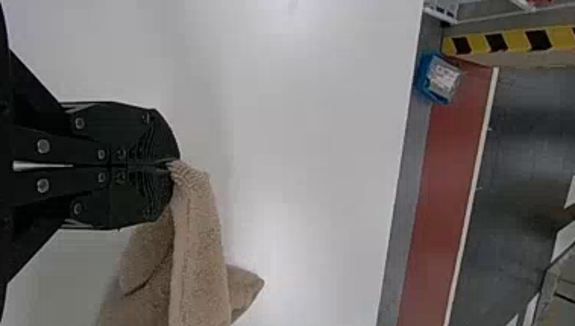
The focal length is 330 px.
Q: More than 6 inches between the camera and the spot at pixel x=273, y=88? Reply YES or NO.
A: YES.
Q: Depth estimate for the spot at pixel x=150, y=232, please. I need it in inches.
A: 11.7 inches.
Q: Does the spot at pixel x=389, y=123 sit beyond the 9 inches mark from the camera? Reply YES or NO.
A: YES.
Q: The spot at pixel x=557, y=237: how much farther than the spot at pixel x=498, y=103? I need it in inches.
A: 100.8 inches.
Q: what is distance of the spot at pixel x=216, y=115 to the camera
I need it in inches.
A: 12.6 inches.
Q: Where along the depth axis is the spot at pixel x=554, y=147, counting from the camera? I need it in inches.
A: 163.9 inches.
